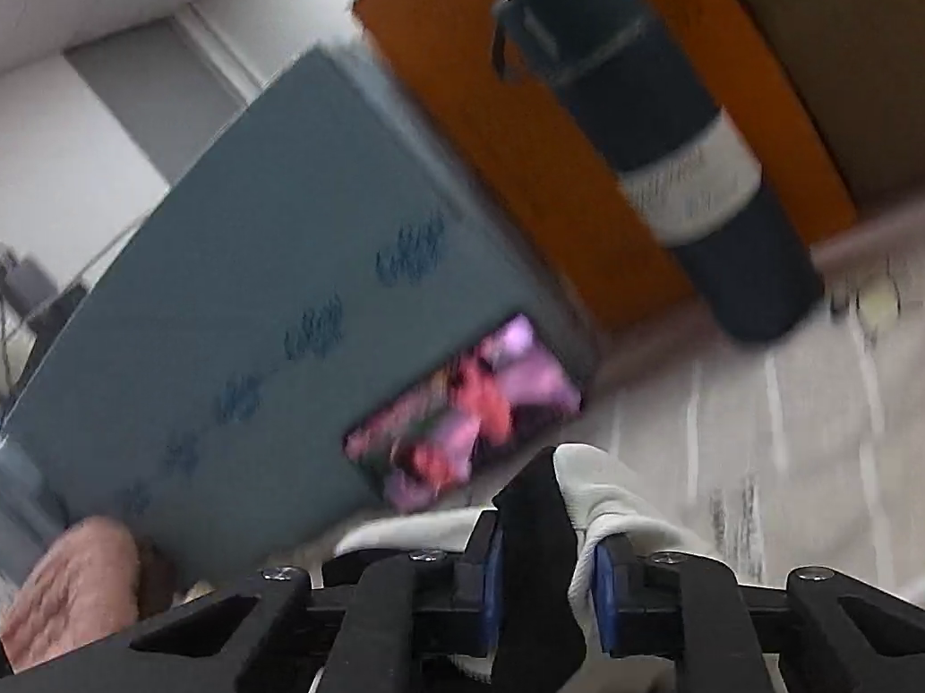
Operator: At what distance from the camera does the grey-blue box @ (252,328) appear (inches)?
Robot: 16.6 in.
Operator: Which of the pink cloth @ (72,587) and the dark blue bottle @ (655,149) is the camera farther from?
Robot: The pink cloth.
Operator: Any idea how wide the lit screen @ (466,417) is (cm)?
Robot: 6.7 cm.
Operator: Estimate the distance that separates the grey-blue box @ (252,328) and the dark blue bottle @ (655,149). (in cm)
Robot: 29.0 cm.
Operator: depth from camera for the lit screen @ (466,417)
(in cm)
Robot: 43.3 cm.
